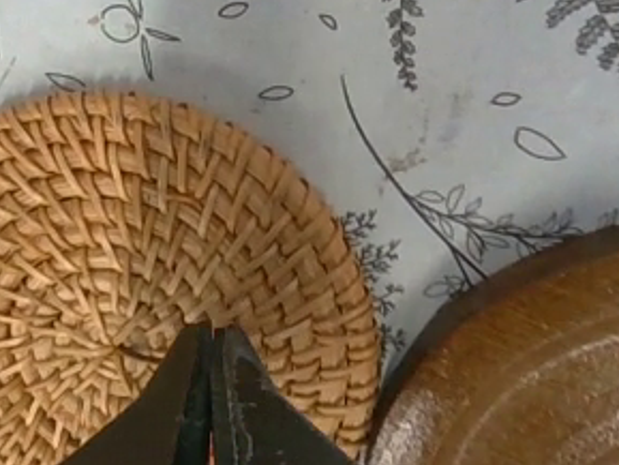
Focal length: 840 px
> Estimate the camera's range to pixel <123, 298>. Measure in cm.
15.4 centimeters
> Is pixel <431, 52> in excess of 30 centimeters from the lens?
No
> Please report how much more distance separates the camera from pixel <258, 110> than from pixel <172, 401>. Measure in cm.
4.3 centimeters
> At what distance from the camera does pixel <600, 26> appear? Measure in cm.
13.3 centimeters
